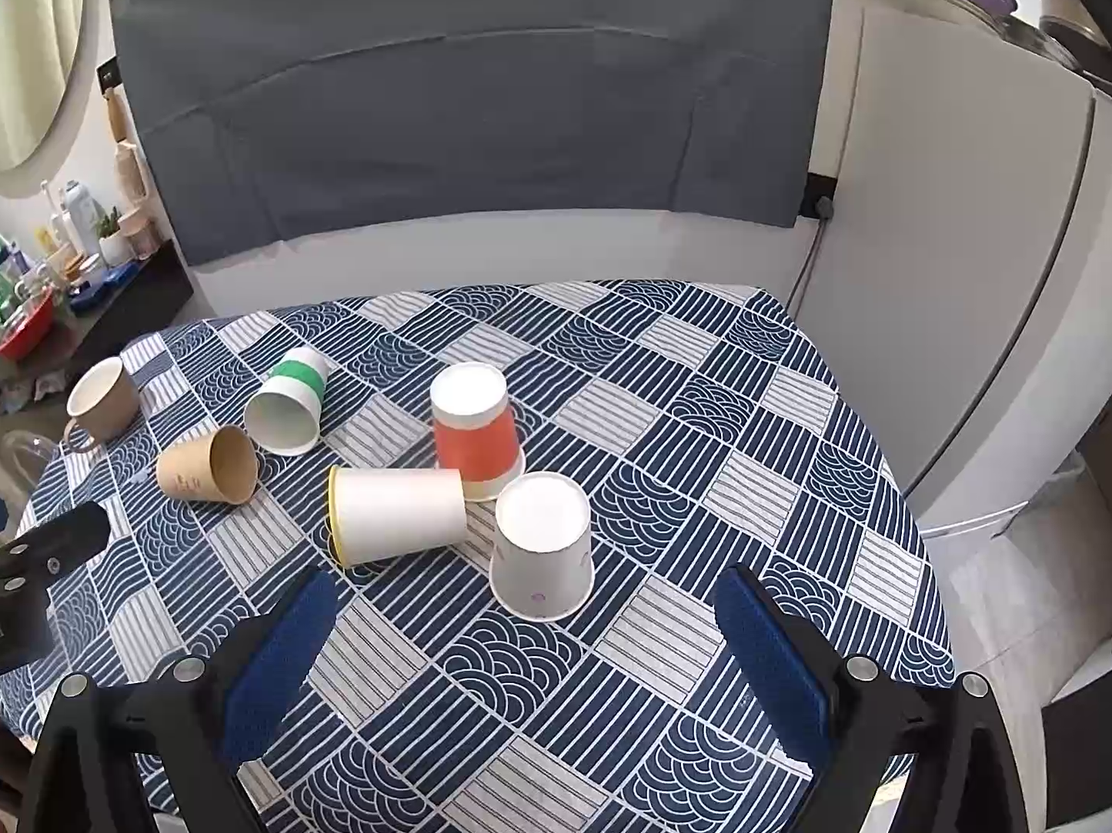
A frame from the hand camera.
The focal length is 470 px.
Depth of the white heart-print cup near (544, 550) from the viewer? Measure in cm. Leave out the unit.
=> 24.2
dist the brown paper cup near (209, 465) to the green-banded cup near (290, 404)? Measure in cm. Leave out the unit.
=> 9.4
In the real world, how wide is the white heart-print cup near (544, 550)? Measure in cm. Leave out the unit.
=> 5.5
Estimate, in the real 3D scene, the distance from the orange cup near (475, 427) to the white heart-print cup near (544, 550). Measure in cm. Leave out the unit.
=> 10.5
